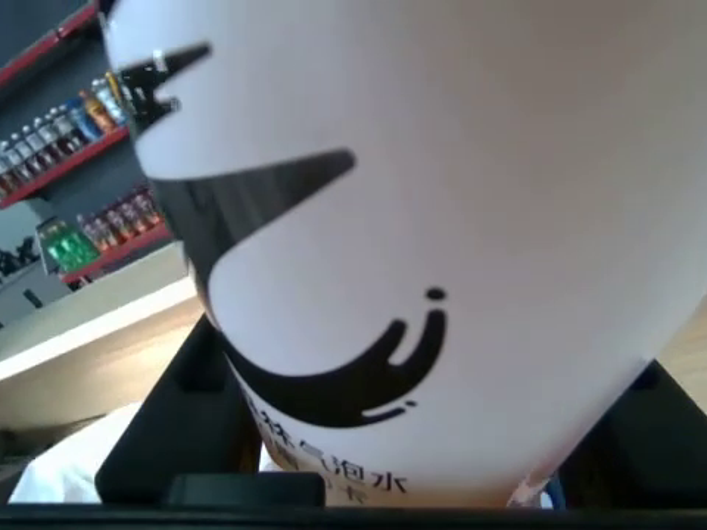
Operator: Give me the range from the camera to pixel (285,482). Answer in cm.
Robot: Approx. 6.5 cm.
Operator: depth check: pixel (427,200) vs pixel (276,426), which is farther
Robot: Pixel (276,426).
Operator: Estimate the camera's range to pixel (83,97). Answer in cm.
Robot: Approx. 196.4 cm.
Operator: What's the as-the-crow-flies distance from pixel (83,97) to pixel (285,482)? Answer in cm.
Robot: Approx. 229.1 cm.
